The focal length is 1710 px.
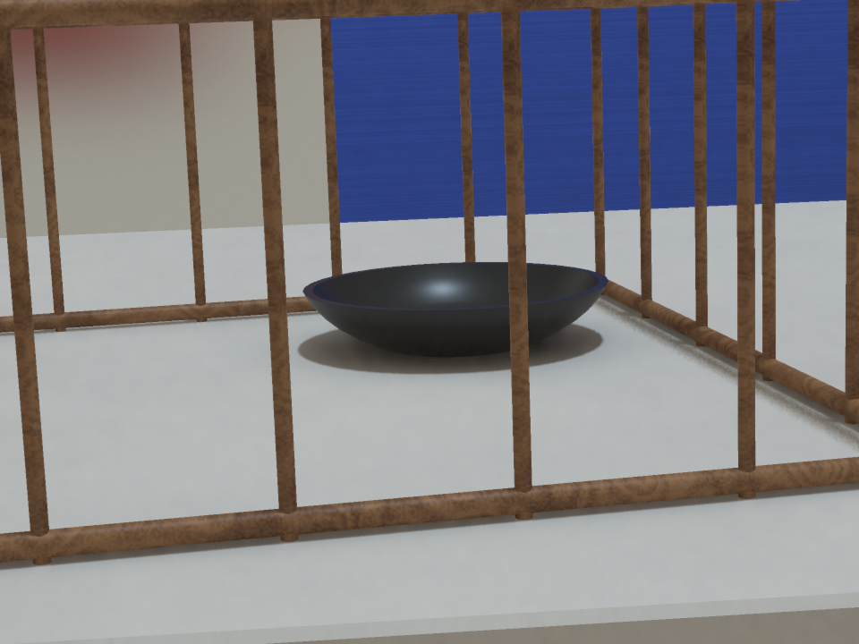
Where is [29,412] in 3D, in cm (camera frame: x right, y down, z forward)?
(-7.6, 1.7, 32.5)

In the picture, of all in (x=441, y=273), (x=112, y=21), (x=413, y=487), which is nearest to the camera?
(x=112, y=21)

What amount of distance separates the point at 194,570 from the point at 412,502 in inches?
1.84

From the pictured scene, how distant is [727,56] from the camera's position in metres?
1.45

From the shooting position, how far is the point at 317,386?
48.2cm

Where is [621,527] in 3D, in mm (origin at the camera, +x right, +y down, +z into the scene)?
(38, 41, 341)

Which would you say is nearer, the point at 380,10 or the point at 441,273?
the point at 380,10

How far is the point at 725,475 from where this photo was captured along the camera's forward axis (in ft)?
1.16

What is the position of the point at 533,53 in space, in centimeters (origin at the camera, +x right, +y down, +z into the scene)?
(8.8, -22.6, 143.6)

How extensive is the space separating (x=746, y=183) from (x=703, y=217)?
0.550 feet

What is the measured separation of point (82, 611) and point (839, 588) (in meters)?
0.13

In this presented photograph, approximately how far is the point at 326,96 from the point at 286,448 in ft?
0.90

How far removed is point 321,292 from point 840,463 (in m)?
0.22

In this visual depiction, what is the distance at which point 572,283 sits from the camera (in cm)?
55.3

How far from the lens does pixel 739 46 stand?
1.119 feet

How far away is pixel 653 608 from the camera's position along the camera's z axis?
0.968 ft

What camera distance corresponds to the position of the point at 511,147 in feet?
1.10

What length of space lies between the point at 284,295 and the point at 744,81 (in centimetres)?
10.2

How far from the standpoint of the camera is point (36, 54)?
22.38 inches

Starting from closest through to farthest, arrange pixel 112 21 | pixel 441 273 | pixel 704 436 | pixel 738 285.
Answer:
pixel 112 21
pixel 738 285
pixel 704 436
pixel 441 273

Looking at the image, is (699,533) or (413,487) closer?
(699,533)

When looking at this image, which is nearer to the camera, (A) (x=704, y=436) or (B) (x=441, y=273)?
(A) (x=704, y=436)

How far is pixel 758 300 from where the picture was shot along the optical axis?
0.60 metres
